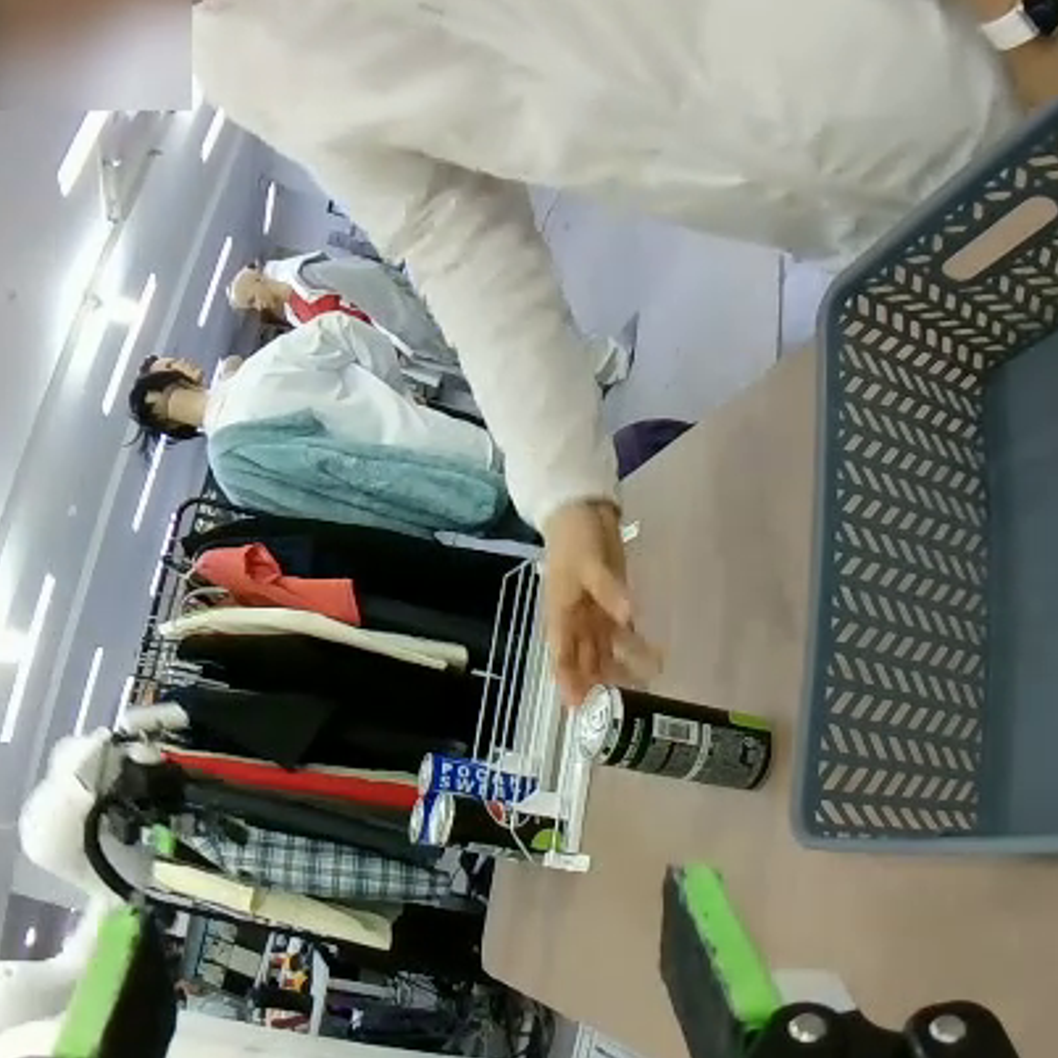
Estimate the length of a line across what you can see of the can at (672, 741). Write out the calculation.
Real size ~ 5.2 cm
Opposite edges: (666, 774), (681, 702)
Size in pixels = sqrt((681 - 666)**2 + (774 - 702)**2) = 74 px
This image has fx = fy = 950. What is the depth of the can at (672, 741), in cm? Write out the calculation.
Depth = focal length * real size / size in pixels = 950 * 5.2 / 74 = 66.8 cm
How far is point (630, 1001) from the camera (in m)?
0.749
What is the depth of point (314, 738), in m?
1.569
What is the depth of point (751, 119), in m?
0.555
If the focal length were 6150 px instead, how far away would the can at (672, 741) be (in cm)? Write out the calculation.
Depth = focal length * real size / size in pixels = 6150 * 5.2 / 74 = 432.2 cm
